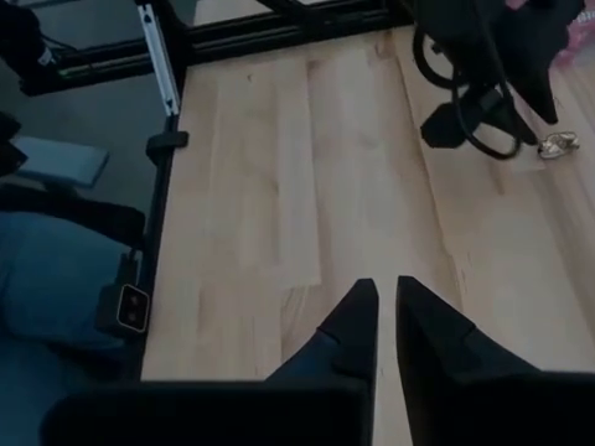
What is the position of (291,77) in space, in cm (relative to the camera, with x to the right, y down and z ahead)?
(-0.7, -22.0, 61.2)

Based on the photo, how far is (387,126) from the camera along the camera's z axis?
522 mm

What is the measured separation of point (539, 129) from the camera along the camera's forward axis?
46.5 cm

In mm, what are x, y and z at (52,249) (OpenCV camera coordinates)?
(-452, 50, 791)

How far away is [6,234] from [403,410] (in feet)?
2.545

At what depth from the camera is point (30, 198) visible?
958mm

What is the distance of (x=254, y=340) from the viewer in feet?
1.378

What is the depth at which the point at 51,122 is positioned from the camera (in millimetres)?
2030

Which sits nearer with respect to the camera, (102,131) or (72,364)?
(72,364)

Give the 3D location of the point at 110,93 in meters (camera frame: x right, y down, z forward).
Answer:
(-0.895, -0.626, 2.039)

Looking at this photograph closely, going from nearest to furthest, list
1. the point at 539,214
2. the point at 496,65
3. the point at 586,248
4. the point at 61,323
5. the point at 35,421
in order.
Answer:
the point at 496,65, the point at 586,248, the point at 539,214, the point at 35,421, the point at 61,323

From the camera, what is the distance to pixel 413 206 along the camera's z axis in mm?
454

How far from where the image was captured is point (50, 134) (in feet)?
6.528

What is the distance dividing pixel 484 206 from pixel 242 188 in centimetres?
29.4

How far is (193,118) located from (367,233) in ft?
1.075

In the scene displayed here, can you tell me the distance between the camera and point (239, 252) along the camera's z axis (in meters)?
0.478

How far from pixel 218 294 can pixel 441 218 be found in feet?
0.862

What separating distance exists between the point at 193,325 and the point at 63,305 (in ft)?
1.484

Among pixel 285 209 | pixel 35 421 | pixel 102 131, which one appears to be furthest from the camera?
pixel 102 131

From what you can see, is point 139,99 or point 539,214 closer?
point 539,214

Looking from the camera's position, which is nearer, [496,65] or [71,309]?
[496,65]

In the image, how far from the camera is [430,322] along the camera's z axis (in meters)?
0.074

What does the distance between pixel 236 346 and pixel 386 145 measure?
29.9cm
